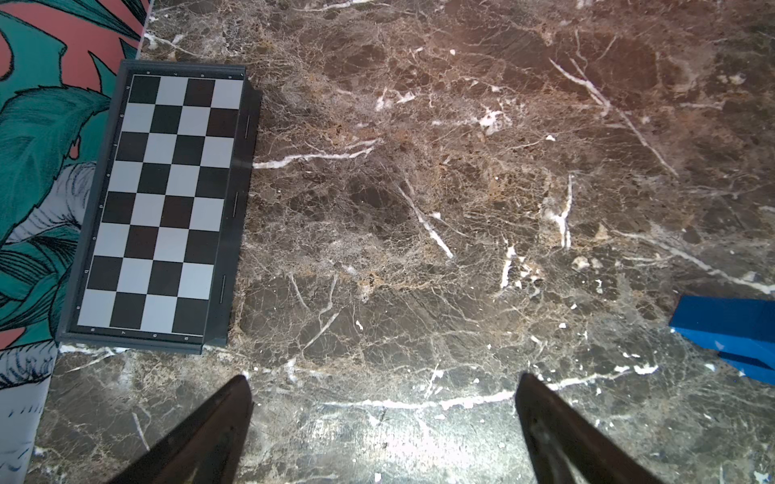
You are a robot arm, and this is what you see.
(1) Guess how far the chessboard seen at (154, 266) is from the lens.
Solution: About 0.235 m.
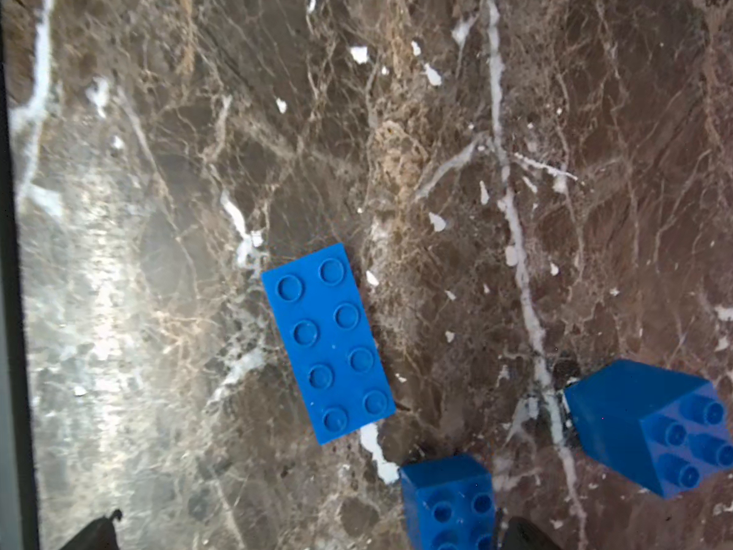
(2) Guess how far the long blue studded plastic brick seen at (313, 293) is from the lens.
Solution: About 0.147 m.
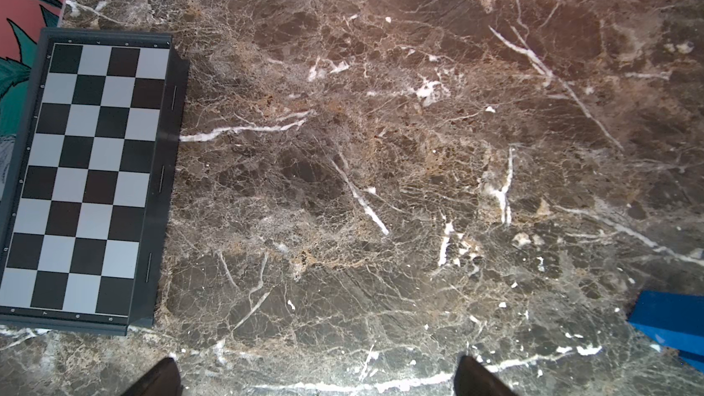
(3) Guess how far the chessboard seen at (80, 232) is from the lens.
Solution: About 0.234 m.
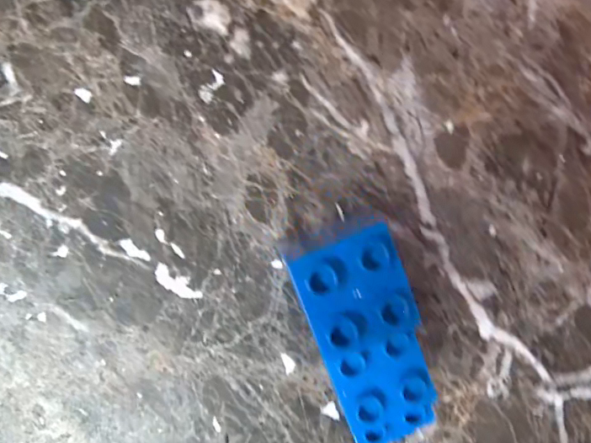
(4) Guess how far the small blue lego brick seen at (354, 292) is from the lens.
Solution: About 0.168 m.
